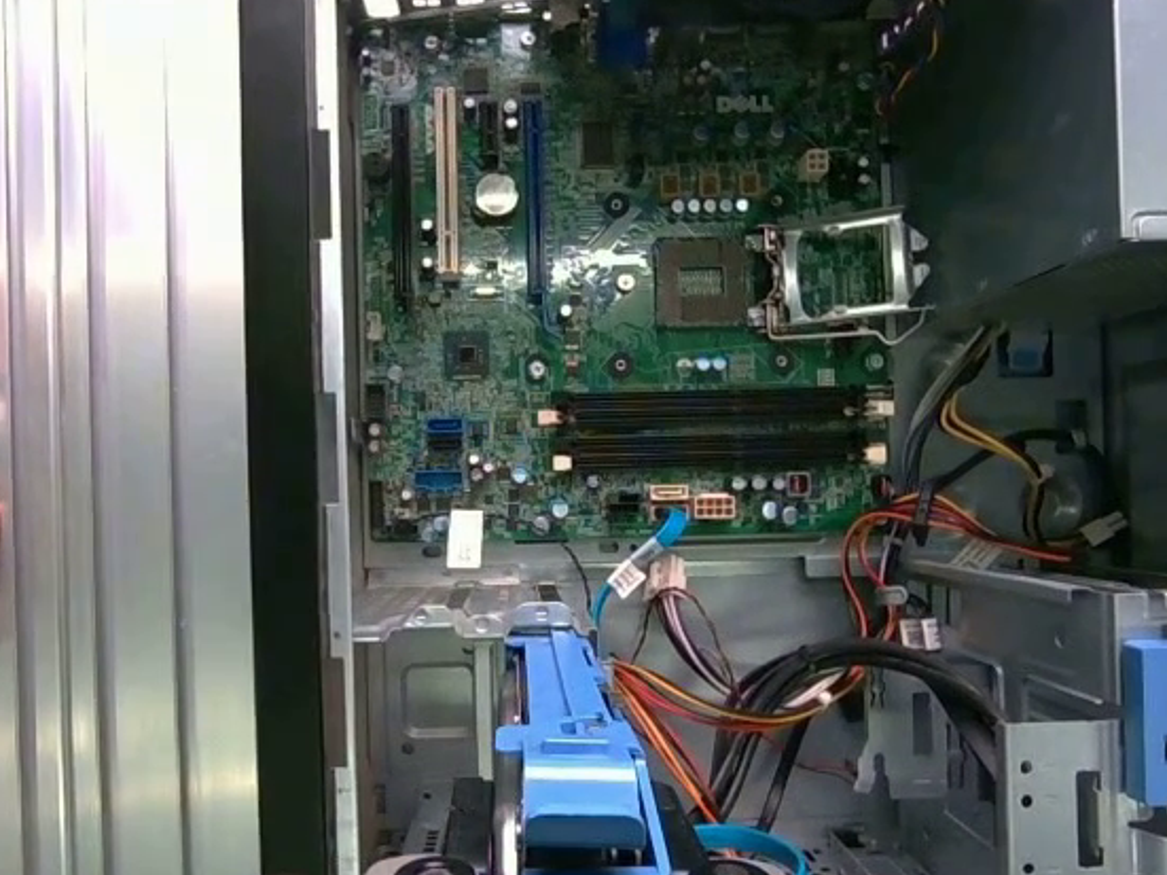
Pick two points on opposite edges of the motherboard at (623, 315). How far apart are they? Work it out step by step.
True span ≈ 21.9 cm
Edges: (622, 67), (625, 537)
Apparent span = √((625 − 622)² + (537 − 67)²) = 470 px
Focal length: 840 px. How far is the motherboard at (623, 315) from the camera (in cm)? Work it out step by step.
Distance = focal length × true span / apparent span = 840 × 21.9 / 470 = 39.1 cm
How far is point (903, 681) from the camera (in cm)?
34.5
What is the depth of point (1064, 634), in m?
0.266
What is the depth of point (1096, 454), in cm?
39.1
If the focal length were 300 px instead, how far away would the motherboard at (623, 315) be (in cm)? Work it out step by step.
Distance = focal length × true span / apparent span = 300 × 21.9 / 470 = 14.0 cm
